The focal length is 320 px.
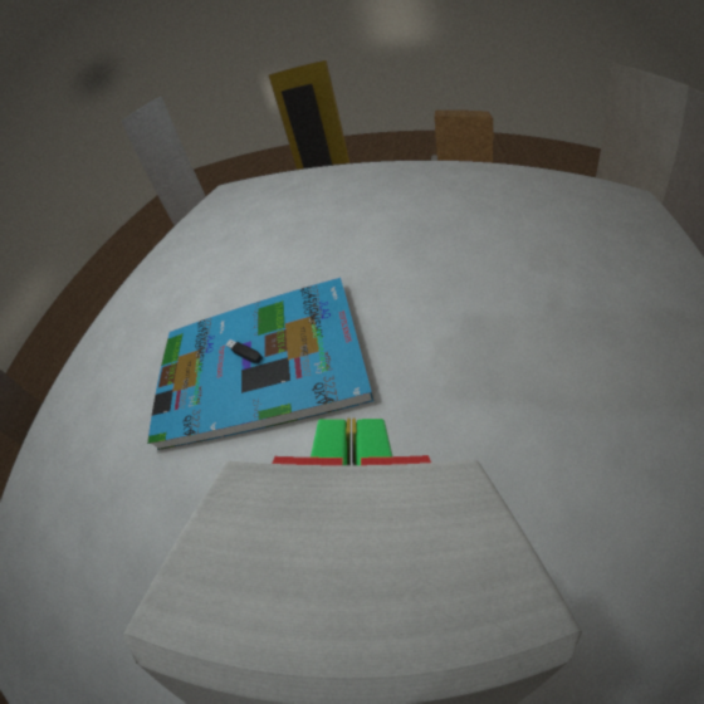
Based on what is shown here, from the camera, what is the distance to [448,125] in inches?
41.53

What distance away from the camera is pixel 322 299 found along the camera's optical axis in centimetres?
36.6

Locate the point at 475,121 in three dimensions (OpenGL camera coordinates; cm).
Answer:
(50.4, 93.8, -100.4)

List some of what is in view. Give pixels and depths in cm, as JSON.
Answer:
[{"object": "book", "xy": [270, 389], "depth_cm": 30.2}, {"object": "plug", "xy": [244, 352], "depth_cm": 32.4}]

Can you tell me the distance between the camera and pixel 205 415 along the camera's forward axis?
0.973 ft

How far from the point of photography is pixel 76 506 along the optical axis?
26.6cm

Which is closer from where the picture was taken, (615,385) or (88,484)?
(615,385)

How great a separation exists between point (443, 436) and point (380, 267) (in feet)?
0.794

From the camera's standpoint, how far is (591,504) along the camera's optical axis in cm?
19.1

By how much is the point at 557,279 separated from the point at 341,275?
0.934 ft

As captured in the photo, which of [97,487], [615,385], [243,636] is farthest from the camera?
[97,487]

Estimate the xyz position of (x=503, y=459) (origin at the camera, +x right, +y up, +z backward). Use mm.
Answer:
(126, -89, -236)

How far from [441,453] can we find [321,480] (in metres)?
0.206

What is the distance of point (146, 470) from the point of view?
0.940 ft

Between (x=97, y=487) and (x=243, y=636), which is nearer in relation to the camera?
(x=243, y=636)

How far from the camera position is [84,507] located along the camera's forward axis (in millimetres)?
264

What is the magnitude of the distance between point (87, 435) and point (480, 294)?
551 mm

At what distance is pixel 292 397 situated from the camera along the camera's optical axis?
291 mm
